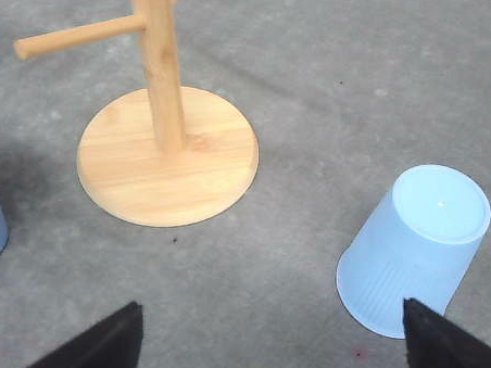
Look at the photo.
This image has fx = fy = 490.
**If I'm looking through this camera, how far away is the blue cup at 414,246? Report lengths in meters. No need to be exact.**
0.28

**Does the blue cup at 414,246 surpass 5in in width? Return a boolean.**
False

